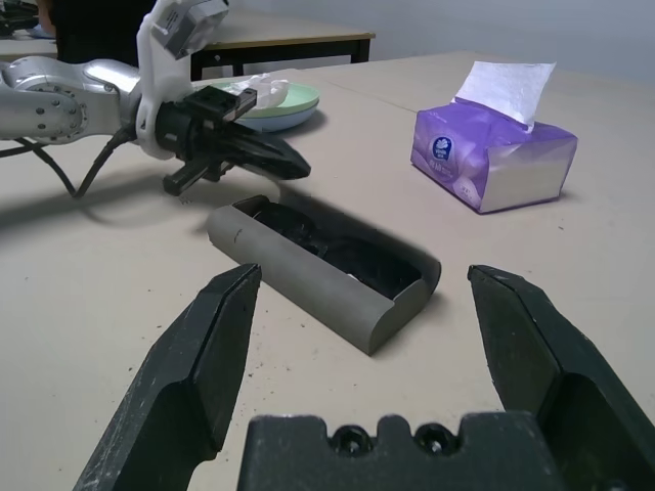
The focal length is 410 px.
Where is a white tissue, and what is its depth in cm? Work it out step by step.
Pixel: (271, 91)
Edge pixels: (254, 75), (260, 108)
Size in pixels = √((260 − 254)² + (108 − 75)²) = 34 px
Actual size ≈ 3.8 cm
Depth = focal length × actual size / size in pixels = 410 × 3.8 / 34 = 45.8 cm
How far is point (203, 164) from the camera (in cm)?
31.1
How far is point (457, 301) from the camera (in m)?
0.261
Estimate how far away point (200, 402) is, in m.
0.080
